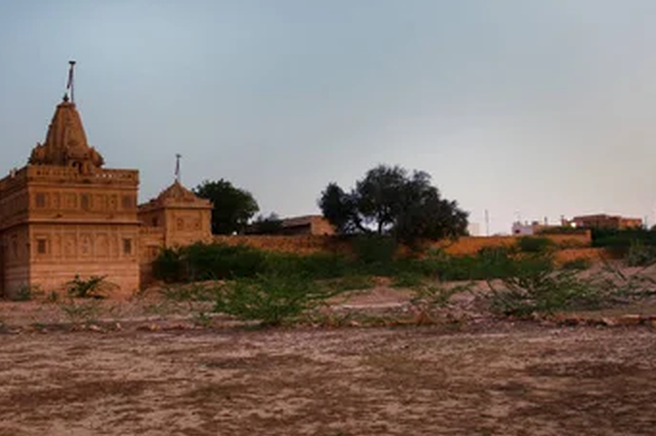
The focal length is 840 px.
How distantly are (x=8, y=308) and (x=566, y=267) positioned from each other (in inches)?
676

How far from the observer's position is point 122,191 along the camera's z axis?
35.9 m

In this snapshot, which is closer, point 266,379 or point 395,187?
point 266,379

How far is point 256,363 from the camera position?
10156 mm

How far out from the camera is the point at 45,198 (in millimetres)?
33540

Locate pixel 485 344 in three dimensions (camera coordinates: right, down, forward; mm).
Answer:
(2080, 1690, 11452)

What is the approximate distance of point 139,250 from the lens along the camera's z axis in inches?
1582

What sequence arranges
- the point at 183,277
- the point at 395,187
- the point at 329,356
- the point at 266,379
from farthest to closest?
1. the point at 395,187
2. the point at 183,277
3. the point at 329,356
4. the point at 266,379

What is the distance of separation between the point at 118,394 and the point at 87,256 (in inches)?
1092

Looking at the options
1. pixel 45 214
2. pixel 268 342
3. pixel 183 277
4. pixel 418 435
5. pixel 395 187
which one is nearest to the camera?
pixel 418 435

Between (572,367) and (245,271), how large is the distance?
32736 mm

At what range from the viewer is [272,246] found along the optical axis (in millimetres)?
45310

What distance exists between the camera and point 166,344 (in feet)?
42.2

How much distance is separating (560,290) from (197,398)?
10338 millimetres

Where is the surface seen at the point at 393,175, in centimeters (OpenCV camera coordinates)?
(412, -270, 5464)

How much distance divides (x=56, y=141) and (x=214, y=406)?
34.3 meters

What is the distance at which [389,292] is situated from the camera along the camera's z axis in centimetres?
2846

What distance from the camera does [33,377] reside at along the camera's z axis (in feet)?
30.7

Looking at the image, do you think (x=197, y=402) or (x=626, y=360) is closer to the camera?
(x=197, y=402)

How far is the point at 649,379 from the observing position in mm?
7926

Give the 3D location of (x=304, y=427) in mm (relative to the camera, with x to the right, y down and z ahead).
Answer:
(-174, 1549, 6239)

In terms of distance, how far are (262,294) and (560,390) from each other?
453 inches

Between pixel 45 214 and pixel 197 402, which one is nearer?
pixel 197 402
